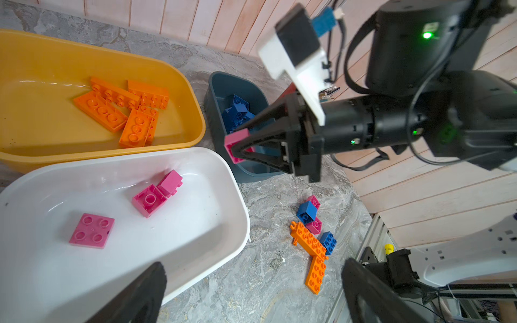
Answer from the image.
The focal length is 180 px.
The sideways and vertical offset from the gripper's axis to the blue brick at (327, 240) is 190 millimeters right and 271 millimeters down.
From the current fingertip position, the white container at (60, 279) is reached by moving 205 millimeters left, 101 millimeters down and 62 millimeters forward.
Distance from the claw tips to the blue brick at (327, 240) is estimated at 422 millimeters.
